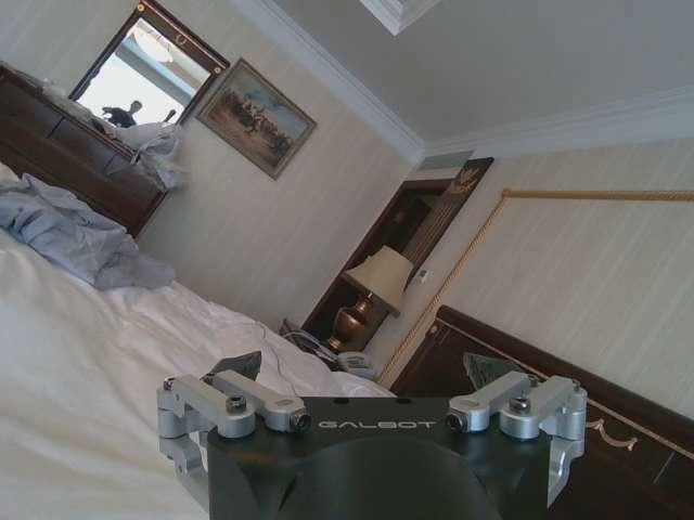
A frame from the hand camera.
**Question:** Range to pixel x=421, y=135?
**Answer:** 388.1 centimeters

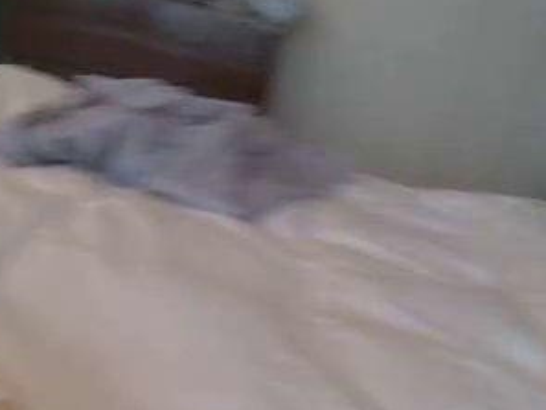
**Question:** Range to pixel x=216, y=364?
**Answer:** 57.6 centimeters

